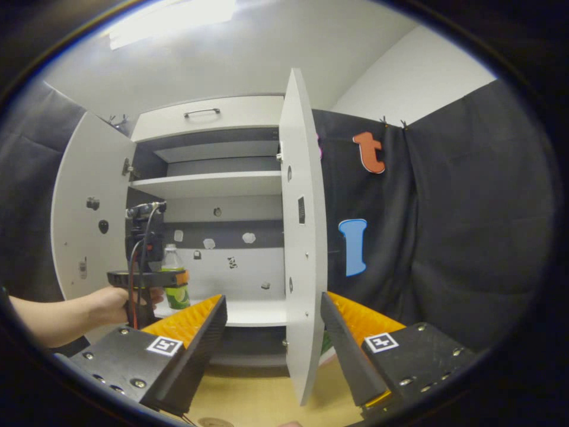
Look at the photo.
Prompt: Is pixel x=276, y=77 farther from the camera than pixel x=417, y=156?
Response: Yes.

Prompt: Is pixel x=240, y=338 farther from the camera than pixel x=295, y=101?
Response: Yes.

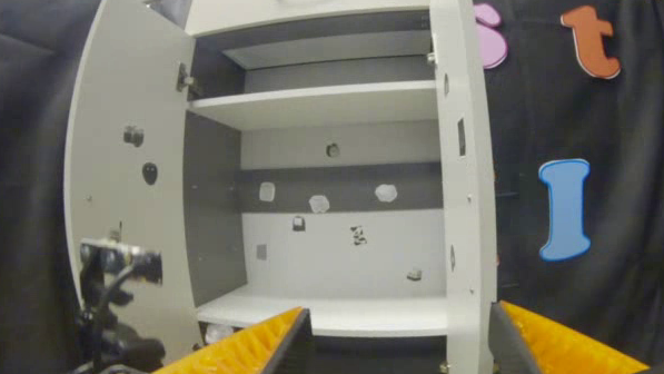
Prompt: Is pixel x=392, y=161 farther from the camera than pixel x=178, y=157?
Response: Yes.

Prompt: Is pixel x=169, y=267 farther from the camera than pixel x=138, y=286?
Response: Yes.

